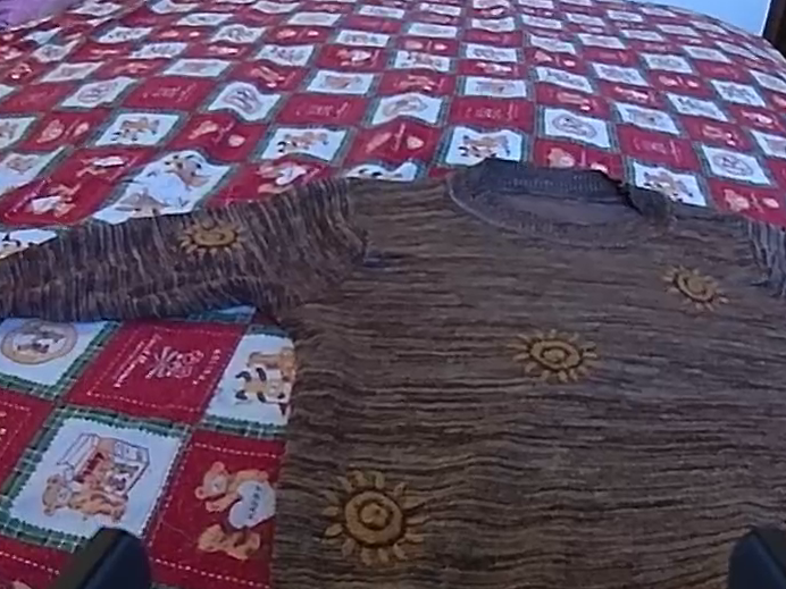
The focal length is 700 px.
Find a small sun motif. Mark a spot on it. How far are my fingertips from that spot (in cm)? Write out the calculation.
Where the fingertips would meet: at (435, 513), depth: about 13.1 cm
Small sun motif: at (376, 520), depth: about 33.4 cm
Forward = object depth - fingertip depth = 33.4 - 13.1 = 20.3 cm
Right of the fingertips: about -2.9 cm
Down from the fingertips: about 5.8 cm
Total distance = sqrt(forward^2 + right^2 + down^2) = sqrt(20.3^2 + (-2.9)^2 + 5.8^2) = 21.3 cm
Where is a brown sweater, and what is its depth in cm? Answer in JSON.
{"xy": [559, 386], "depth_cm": 40.8}
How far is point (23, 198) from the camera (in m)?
0.532
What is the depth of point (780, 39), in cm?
223.5
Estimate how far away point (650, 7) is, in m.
1.439
